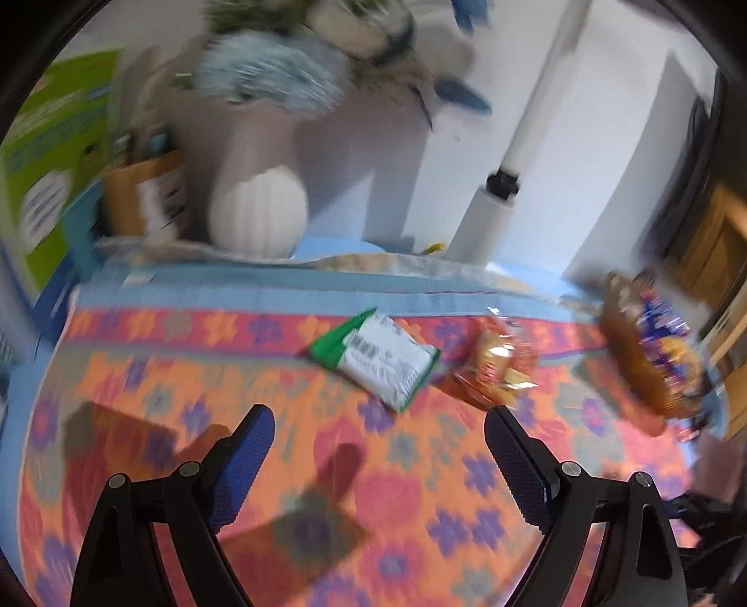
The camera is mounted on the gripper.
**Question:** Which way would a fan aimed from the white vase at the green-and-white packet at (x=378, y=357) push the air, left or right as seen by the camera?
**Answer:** right

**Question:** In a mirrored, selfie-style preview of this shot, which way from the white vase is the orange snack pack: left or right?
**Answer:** left

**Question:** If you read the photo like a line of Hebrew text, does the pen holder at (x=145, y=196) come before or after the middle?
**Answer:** after

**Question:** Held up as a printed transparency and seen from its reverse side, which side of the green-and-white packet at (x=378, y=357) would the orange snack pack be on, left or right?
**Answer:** left

